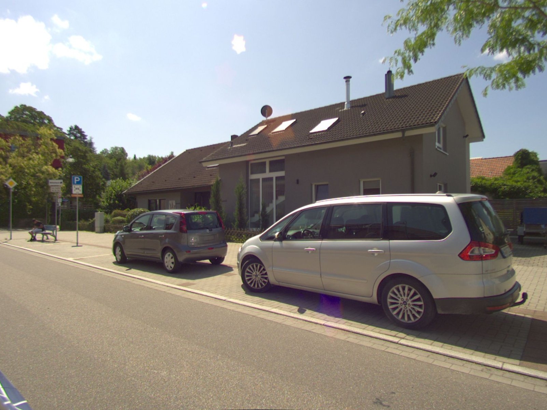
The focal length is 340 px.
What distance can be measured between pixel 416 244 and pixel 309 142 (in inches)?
505

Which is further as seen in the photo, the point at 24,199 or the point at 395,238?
the point at 24,199

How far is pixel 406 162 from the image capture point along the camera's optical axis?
47.2 feet

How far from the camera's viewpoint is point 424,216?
4.46m

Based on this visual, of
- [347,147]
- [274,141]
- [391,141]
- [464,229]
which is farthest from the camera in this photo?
[274,141]

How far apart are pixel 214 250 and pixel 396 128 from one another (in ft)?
30.1

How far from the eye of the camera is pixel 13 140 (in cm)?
3504

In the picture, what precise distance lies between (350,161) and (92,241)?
45.9 ft

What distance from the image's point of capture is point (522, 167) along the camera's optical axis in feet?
116

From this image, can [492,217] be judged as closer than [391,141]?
Yes

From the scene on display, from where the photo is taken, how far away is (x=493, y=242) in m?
3.98

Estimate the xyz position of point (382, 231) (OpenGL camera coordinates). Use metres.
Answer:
(1.46, -0.35, -4.64)

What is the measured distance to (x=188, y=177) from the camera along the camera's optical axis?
25150 mm

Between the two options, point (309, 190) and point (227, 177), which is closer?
point (309, 190)

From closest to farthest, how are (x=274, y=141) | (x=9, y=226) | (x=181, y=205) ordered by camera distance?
(x=274, y=141) → (x=181, y=205) → (x=9, y=226)

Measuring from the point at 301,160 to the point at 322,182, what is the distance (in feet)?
5.82

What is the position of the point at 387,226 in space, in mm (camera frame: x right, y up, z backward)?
(1543, -284, -4690)

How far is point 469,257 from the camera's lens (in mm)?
3980

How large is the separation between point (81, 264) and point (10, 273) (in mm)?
2092

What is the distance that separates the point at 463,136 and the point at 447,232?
19.1 m

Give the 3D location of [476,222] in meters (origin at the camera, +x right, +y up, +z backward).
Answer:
(2.39, -0.20, -4.09)

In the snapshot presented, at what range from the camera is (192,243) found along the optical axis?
826 cm

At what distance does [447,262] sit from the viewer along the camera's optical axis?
4064mm
